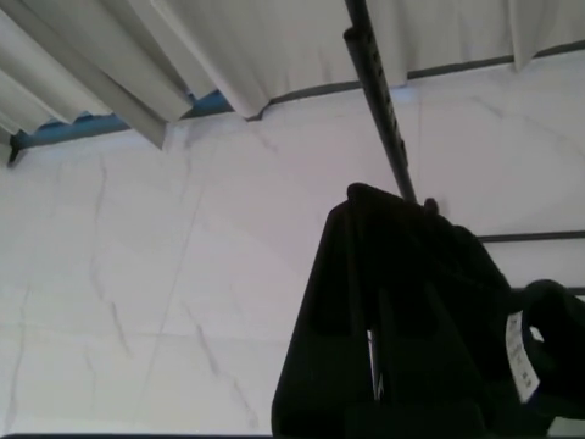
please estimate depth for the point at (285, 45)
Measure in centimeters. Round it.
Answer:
Roughly 137 cm.
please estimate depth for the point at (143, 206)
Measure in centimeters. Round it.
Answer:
Roughly 159 cm.
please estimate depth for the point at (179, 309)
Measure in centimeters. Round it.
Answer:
Roughly 131 cm.
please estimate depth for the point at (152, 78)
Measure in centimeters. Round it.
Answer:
Roughly 150 cm.
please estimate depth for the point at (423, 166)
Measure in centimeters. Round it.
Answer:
Roughly 118 cm.
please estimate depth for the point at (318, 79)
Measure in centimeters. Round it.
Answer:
Roughly 145 cm.
